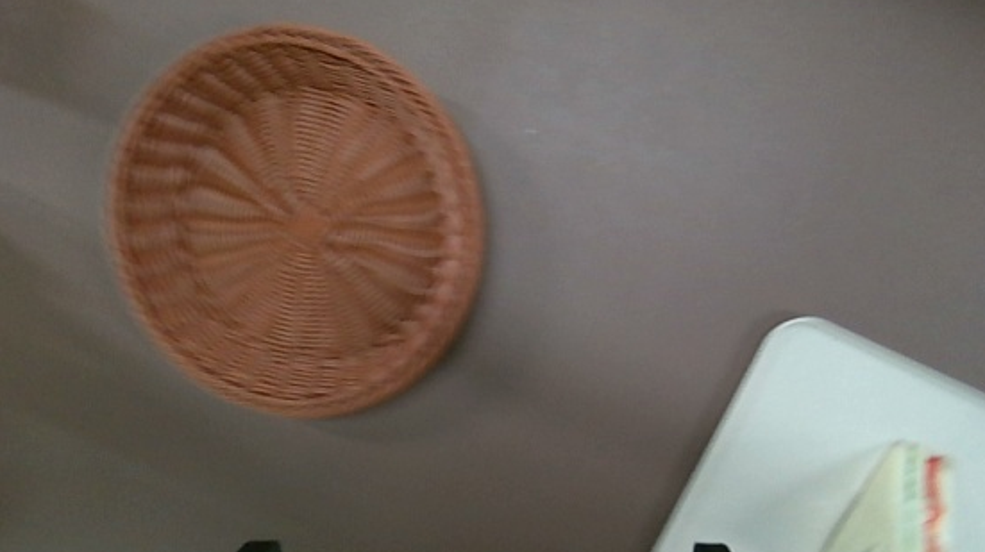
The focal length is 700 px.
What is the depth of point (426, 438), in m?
0.60
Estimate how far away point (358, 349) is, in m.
0.57
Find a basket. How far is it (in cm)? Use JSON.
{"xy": [299, 215], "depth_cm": 56.1}
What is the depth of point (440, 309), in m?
0.53
